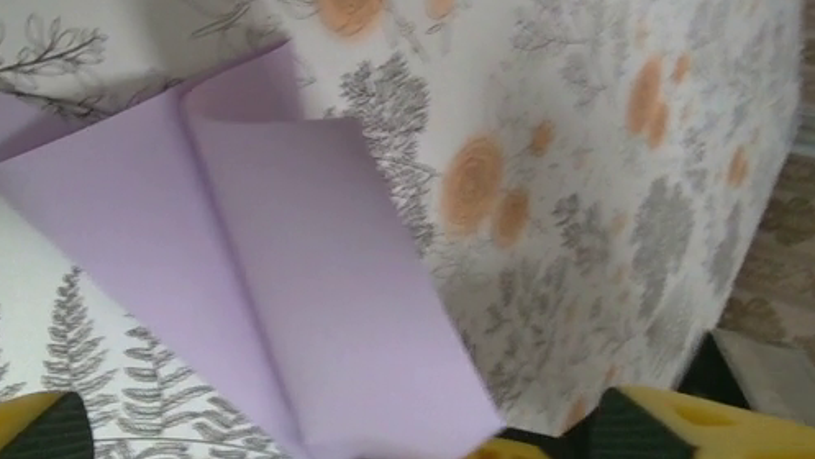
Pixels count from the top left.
- How far to the side of the end effector does the lilac paper sheet @ [236, 220] lie? Reply in plain English.
- Roughly 24 mm to the left for the lilac paper sheet @ [236, 220].
- I need the approach-axis distance from the fingertips to the lilac paper sheet @ [236, 220]. Reply in plain English.
- Roughly 64 mm.
